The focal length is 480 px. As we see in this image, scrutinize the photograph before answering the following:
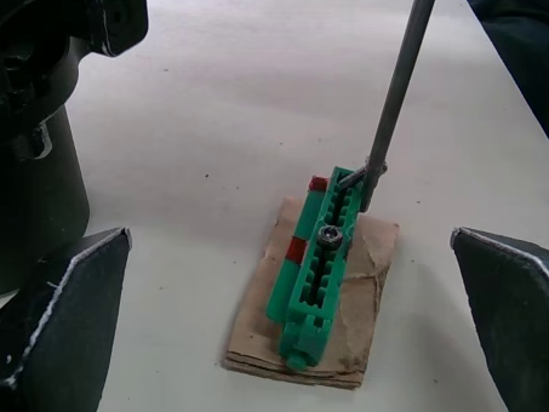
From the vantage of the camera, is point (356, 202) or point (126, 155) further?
point (126, 155)

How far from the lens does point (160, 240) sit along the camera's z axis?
0.370 ft

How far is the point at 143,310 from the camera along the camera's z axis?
0.323 ft

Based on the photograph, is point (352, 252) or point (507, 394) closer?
point (507, 394)

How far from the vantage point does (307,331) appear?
9.1 cm

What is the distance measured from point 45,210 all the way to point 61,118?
2.0 centimetres

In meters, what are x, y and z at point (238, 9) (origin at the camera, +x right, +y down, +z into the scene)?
(-0.018, -0.093, 0.226)

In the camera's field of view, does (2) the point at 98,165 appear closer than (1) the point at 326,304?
No

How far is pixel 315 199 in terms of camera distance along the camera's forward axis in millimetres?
117

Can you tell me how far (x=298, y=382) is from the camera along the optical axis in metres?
0.092

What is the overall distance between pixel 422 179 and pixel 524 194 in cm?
3.0

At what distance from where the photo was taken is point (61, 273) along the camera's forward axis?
0.070 meters

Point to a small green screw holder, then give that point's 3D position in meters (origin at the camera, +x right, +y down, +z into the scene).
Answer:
(321, 263), at (0.010, 0.012, 0.102)

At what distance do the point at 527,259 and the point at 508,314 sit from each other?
1.0 cm

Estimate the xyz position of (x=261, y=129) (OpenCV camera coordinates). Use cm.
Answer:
(-0.5, -2.4, 15.3)

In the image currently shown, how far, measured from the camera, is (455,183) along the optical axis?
141 millimetres

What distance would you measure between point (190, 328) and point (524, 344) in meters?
0.060

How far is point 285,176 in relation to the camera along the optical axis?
0.449ft
